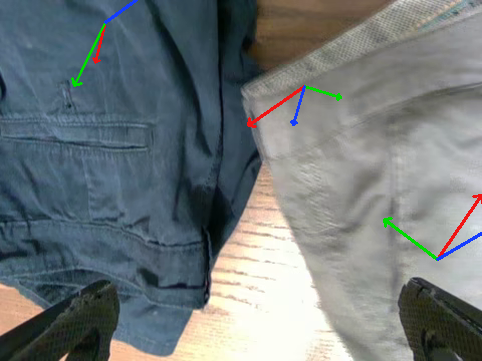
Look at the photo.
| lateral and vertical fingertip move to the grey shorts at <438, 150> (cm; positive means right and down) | +10.7, -0.3 |
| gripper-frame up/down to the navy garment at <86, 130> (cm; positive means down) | -1.0 |
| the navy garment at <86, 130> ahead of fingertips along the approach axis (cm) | 12.8 |
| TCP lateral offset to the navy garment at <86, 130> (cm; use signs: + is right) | -11.0 |
